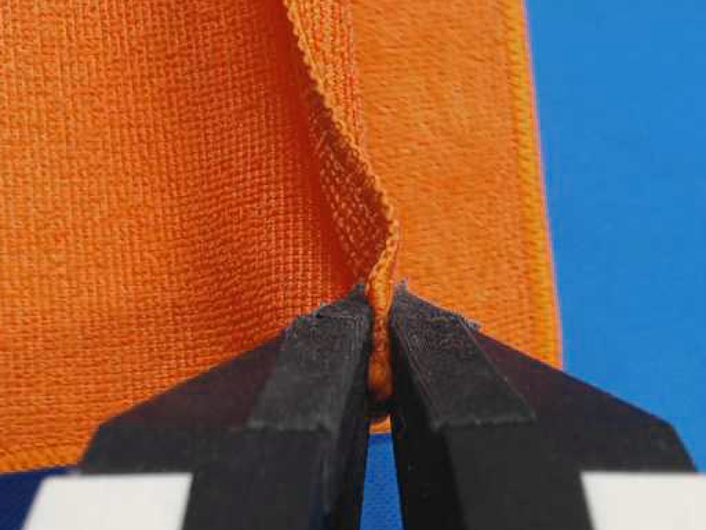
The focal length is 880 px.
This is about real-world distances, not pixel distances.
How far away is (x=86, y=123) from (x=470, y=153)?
8.8 cm

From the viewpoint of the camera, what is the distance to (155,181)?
0.637ft

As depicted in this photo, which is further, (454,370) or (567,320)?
(567,320)

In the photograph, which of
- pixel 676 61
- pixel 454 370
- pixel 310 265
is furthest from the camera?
pixel 676 61

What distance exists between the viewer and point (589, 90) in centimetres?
22.4

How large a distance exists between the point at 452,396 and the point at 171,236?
115mm

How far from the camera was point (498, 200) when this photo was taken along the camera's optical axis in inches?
8.15

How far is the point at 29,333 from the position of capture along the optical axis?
7.36 inches

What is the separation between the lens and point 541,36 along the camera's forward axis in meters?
0.23

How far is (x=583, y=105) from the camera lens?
0.22 m

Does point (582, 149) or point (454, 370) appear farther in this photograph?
point (582, 149)

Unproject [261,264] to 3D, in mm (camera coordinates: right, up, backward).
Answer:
(-19, 0, -185)

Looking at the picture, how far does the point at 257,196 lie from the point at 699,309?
4.46 inches

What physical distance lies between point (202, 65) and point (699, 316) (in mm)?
134

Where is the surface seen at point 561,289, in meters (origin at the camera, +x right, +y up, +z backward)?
(0.051, -0.006, -0.213)

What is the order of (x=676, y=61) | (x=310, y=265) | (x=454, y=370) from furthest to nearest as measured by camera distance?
(x=676, y=61) → (x=310, y=265) → (x=454, y=370)

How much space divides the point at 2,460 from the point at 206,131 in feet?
0.27

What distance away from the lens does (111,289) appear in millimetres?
190

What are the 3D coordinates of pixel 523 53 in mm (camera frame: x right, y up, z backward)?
(42, 52, -216)

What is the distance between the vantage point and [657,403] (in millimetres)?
211

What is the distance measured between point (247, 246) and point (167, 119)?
0.04 metres

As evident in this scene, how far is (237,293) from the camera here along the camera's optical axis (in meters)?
0.19
